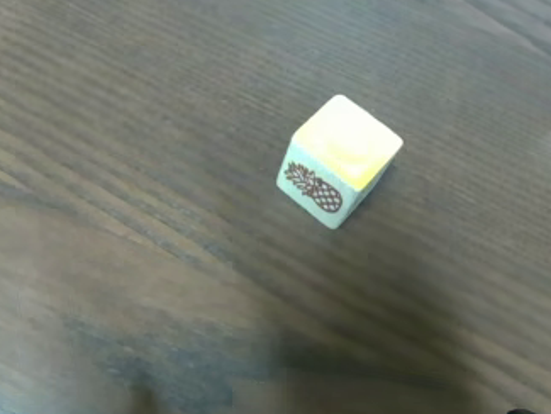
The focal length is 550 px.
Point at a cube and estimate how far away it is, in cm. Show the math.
Pixel: (343, 148)
Edges: (298, 204), (370, 114)
Span in the image = sqrt((370 - 298)^2 + (204 - 114)^2) = 115 px
Physical span: about 4.0 cm
Depth = focal length * physical span / span in the image = 550 * 4.0 / 115 = 19.1 cm
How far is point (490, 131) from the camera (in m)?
0.238
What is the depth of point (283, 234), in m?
0.202
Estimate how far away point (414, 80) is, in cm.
24.5
